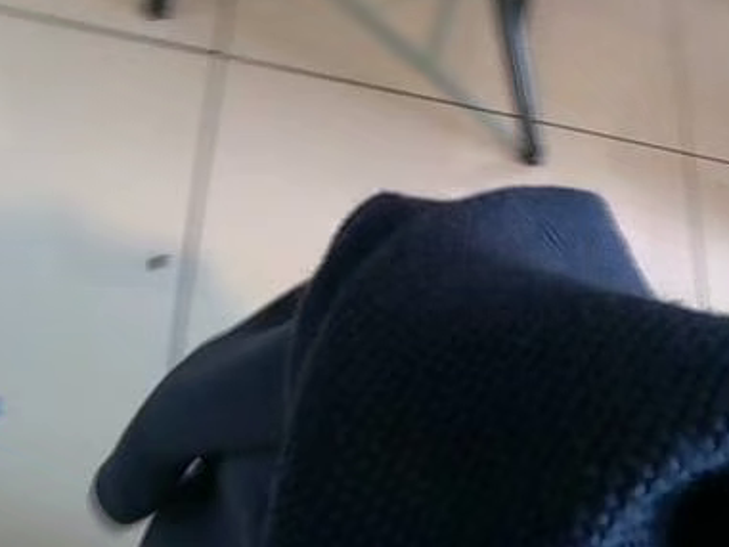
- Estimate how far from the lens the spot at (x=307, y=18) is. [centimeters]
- The distance from the camera to the spot at (x=307, y=18) is 91.3 centimeters.
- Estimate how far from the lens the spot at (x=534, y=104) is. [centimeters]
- The distance from the camera to the spot at (x=534, y=104) is 87.8 centimeters.
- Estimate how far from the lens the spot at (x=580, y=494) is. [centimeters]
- The distance from the camera to the spot at (x=580, y=494) is 6.2 centimeters.
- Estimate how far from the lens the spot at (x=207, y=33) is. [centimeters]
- The distance from the camera to the spot at (x=207, y=33) is 88.7 centimeters.
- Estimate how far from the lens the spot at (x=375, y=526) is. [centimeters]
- The distance from the camera to the spot at (x=375, y=526) is 6.9 centimeters.
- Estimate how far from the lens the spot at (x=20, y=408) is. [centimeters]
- The distance from the camera to the spot at (x=20, y=408) is 69.6 centimeters.
